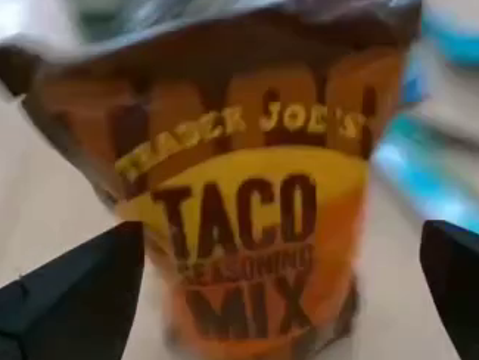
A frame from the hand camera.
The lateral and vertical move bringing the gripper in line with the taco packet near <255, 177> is 0.7 centimetres left and 1.9 centimetres up.
